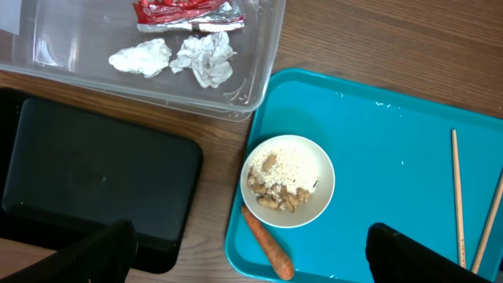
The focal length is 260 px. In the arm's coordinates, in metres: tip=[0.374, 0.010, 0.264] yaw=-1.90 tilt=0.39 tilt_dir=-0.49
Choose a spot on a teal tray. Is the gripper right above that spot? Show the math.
Teal tray: at (380, 129)
Going straight down, the gripper lands at: (239, 151)
Offset right in the picture ~ 0.203 m
Offset up in the picture ~ 0.033 m
Picture right, in the arm's axes = (cos(yaw), sin(yaw)) = (cos(-1.90), sin(-1.90)) = (-0.323, -0.946)
Picture up, in the arm's axes = (-sin(yaw), cos(yaw)) = (0.946, -0.323)
Move = offset right * picture right + offset up * picture up = 0.203 * (-0.323, -0.946) + 0.033 * (0.946, -0.323) = (-0.034, -0.203) m
Goal = tip + move = (0.374, 0.010) + (-0.034, -0.203) = (0.340, -0.193) m
Distance to move = sqrt((-0.034)**2 + (-0.203)**2) = 0.206 m
Lined up (within 0.02 m)? 0.206 >= 0.02, so no
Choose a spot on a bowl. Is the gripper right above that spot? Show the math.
Bowl: at (281, 219)
Going straight down, the gripper lands at: (239, 151)
Offset right in the picture ~ 0.056 m
Offset up in the picture ~ -0.087 m
Picture right, in the arm's axes = (cos(yaw), sin(yaw)) = (cos(-1.90), sin(-1.90)) = (-0.323, -0.946)
Picture up, in the arm's axes = (-sin(yaw), cos(yaw)) = (0.946, -0.323)
Move = offset right * picture right + offset up * picture up = 0.056 * (-0.323, -0.946) + (-0.087) * (0.946, -0.323) = (-0.100, -0.025) m
Goal = tip + move = (0.374, 0.010) + (-0.100, -0.025) = (0.274, -0.015) m
Distance to move = sqrt((-0.100)**2 + (-0.025)**2) = 0.103 m
Lined up (within 0.02 m)? 0.103 >= 0.02, so no
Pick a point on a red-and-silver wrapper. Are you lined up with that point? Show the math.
Red-and-silver wrapper: at (208, 16)
Going straight down, the gripper lands at: (239, 151)
Offset right in the picture ~ -0.038 m
Offset up in the picture ~ 0.169 m
Picture right, in the arm's axes = (cos(yaw), sin(yaw)) = (cos(-1.90), sin(-1.90)) = (-0.323, -0.946)
Picture up, in the arm's axes = (-sin(yaw), cos(yaw)) = (0.946, -0.323)
Move = offset right * picture right + offset up * picture up = -0.038 * (-0.323, -0.946) + 0.169 * (0.946, -0.323) = (0.172, -0.019) m
Goal = tip + move = (0.374, 0.010) + (0.172, -0.019) = (0.546, -0.009) m
Distance to move = sqrt(0.172**2 + (-0.019)**2) = 0.173 m
Lined up (within 0.02 m)? 0.173 >= 0.02, so no
